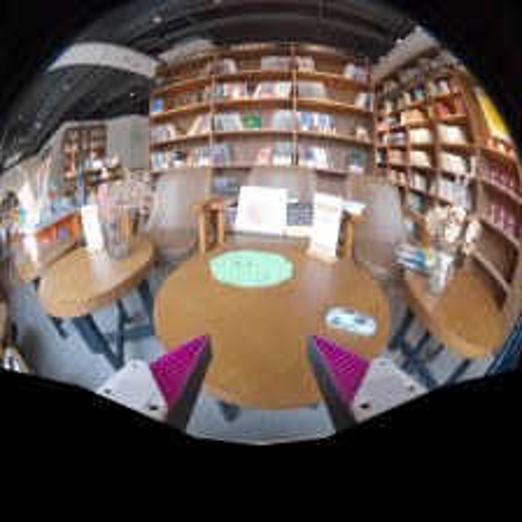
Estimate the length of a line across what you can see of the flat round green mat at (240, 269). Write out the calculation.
Real size ~ 24.9 cm
Edge pixels: (210, 269), (292, 269)
Size in pixels = 292 - 210 = 82 px
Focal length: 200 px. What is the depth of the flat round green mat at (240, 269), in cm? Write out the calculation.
Depth = focal length * real size / size in pixels = 200 * 24.9 / 82 = 60.7 cm
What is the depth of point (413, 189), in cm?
230.9
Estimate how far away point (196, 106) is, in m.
1.663
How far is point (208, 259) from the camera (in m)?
0.664
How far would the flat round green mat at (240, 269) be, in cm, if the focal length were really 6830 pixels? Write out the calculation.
Depth = focal length * real size / size in pixels = 6830 * 24.9 / 82 = 2074.0 cm
